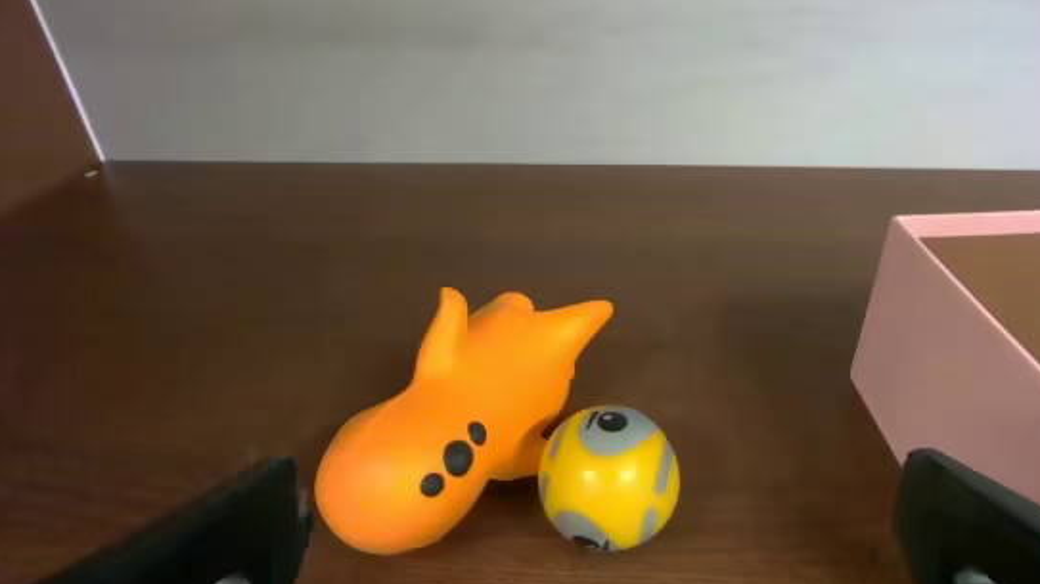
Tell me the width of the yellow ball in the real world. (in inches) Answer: 2.2
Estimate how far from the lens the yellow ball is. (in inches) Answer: 9.2
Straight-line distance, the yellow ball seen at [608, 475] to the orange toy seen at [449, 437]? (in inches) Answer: 2.6
